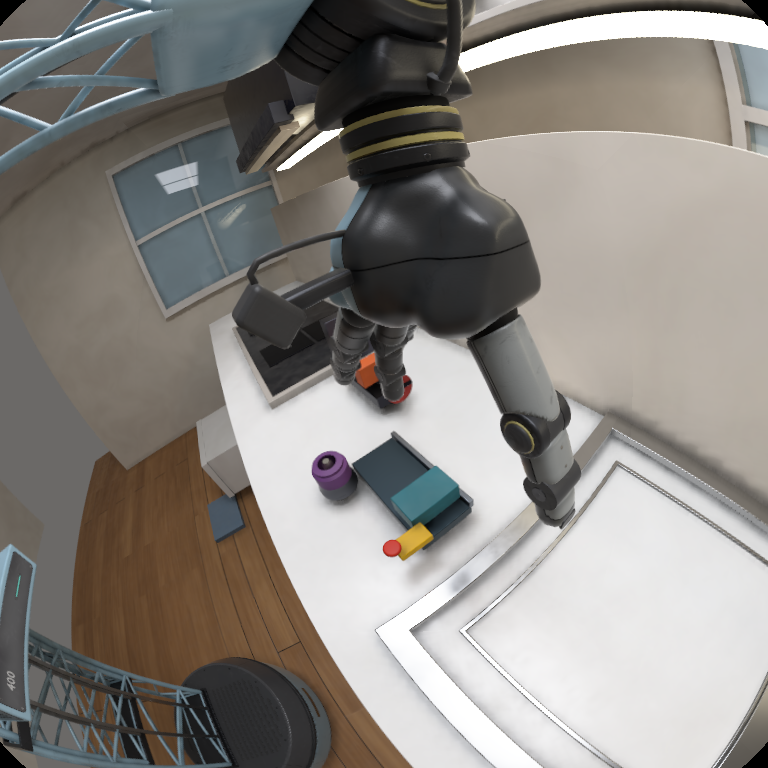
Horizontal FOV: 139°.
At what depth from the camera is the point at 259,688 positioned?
663mm

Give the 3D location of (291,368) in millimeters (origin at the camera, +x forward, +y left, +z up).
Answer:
(980, 295, 49)

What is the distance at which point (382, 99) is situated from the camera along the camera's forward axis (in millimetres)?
90

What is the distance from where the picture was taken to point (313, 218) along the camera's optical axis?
49.79 inches

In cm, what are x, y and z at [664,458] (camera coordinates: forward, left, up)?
(40.3, -50.8, -13.5)

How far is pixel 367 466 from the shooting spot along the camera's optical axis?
570mm

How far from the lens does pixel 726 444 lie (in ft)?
0.982

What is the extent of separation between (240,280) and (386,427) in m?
2.264

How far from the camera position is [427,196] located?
112 millimetres

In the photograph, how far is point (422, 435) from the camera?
650 mm

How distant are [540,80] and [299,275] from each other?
1773 millimetres

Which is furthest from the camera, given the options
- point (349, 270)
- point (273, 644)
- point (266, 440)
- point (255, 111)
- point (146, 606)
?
point (146, 606)

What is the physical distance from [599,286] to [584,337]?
0.112 meters

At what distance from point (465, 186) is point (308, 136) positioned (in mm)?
1387

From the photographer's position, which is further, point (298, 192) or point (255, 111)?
point (298, 192)

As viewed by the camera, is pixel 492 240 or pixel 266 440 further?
pixel 266 440

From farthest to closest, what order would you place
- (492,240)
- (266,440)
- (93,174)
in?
(93,174)
(266,440)
(492,240)

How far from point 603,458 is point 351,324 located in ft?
1.773

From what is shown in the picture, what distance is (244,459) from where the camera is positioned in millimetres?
716

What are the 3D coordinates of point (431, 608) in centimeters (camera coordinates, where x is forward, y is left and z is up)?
(35.3, -6.5, -30.6)

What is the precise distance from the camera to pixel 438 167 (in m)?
0.110

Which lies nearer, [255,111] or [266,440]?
[266,440]

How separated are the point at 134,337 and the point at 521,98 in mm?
3044
